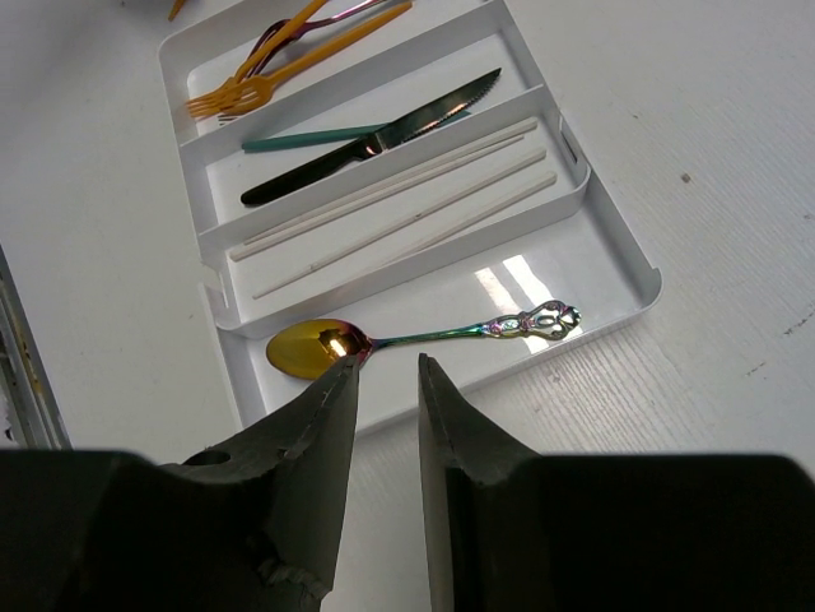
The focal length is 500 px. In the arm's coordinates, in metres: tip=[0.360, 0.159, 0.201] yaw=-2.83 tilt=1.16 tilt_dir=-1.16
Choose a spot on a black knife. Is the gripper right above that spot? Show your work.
Black knife: pixel (434, 114)
Going straight down, the gripper lands at: (456, 411)
Offset right in the picture ≈ -0.011 m
Offset up in the picture ≈ 0.215 m
Picture right, in the arm's axes = (cos(yaw), sin(yaw)) = (cos(-2.83), sin(-2.83)) = (-0.952, -0.307)
Picture up, in the arm's axes = (-sin(yaw), cos(yaw)) = (0.307, -0.952)
Move = offset right × picture right + offset up × picture up = -0.011 × (-0.952, -0.307) + 0.215 × (0.307, -0.952) = (0.076, -0.201) m
Goal = tip + move = (0.360, 0.159) + (0.076, -0.201) = (0.436, -0.042) m
Distance to move = √(0.076² + (-0.201)²) = 0.215 m
Lined up (within 0.02 m)? 0.215 ≥ 0.02, so no
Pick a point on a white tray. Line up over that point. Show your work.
White tray: pixel (564, 245)
Going straight down, the gripper lands at: (456, 411)
Offset right in the picture ≈ 0.074 m
Offset up in the picture ≈ 0.106 m
Picture right, in the arm's axes = (cos(yaw), sin(yaw)) = (cos(-2.83), sin(-2.83)) = (-0.952, -0.307)
Picture up, in the arm's axes = (-sin(yaw), cos(yaw)) = (0.307, -0.952)
Move = offset right × picture right + offset up × picture up = 0.074 × (-0.952, -0.307) + 0.106 × (0.307, -0.952) = (-0.038, -0.124) m
Goal = tip + move = (0.360, 0.159) + (-0.038, -0.124) = (0.322, 0.035) m
Distance to move = √((-0.038)² + (-0.124)²) = 0.130 m
Lined up before the move (within 0.02 m)? 0.130 ≥ 0.02, so no
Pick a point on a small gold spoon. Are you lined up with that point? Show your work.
Small gold spoon: pixel (307, 347)
Going straight down, the gripper lands at: (456, 411)
Offset right in the picture ≈ -0.094 m
Offset up in the picture ≈ 0.039 m
Picture right, in the arm's axes = (cos(yaw), sin(yaw)) = (cos(-2.83), sin(-2.83)) = (-0.952, -0.307)
Picture up, in the arm's axes = (-sin(yaw), cos(yaw)) = (0.307, -0.952)
Move = offset right × picture right + offset up × picture up = -0.094 × (-0.952, -0.307) + 0.039 × (0.307, -0.952) = (0.101, -0.008) m
Goal = tip + move = (0.360, 0.159) + (0.101, -0.008) = (0.461, 0.151) m
Distance to move = √(0.101² + (-0.008)²) = 0.101 m
Lined up (within 0.02 m)? 0.101 ≥ 0.02, so no
